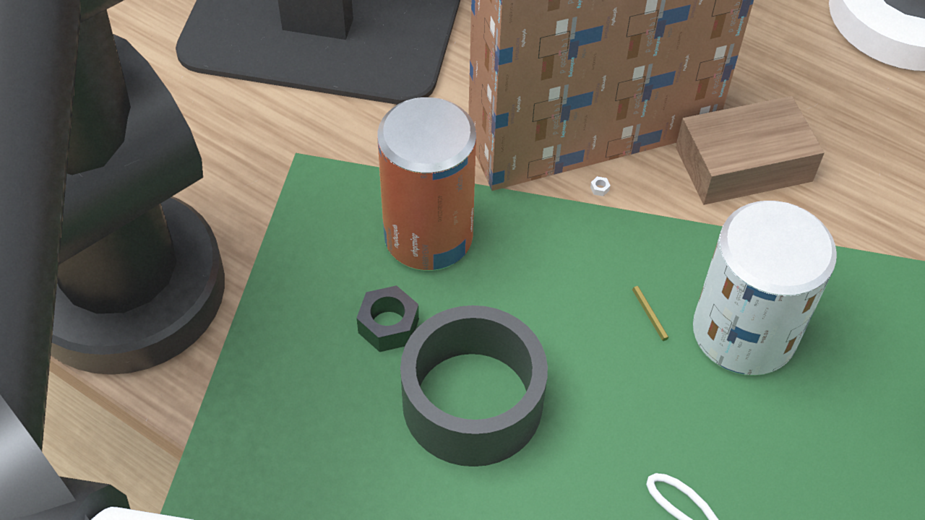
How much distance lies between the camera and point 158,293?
2.727 ft

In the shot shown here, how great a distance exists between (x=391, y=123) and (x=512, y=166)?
0.450ft

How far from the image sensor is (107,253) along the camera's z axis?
76.8cm

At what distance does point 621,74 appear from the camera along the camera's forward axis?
0.87 meters

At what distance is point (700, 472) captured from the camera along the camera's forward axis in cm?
79.8

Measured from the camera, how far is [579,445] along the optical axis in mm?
808

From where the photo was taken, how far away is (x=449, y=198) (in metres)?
0.82

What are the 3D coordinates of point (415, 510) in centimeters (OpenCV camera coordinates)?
(-3.0, 16.2, 78.0)

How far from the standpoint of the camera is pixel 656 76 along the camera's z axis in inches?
34.79

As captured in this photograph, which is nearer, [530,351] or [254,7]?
[530,351]

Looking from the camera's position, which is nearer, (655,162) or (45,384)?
(45,384)

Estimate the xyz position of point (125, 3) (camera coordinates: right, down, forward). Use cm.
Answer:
(-29.1, -22.2, 104.3)

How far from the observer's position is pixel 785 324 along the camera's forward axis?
78.2 cm

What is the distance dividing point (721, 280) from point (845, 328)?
13.9cm

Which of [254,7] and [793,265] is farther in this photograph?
[254,7]

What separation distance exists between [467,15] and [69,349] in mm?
445

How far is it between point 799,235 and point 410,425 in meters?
0.28
